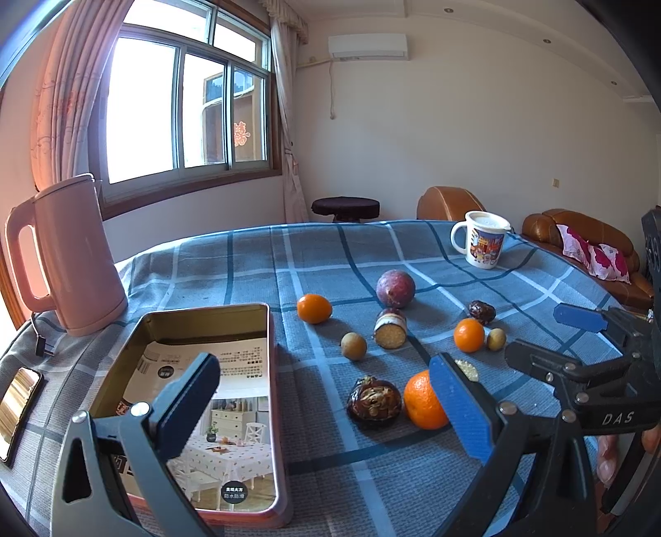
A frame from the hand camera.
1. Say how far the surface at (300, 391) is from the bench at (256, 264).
265 mm.
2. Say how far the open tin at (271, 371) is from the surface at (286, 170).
2464 mm.
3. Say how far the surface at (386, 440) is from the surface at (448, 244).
460 mm.
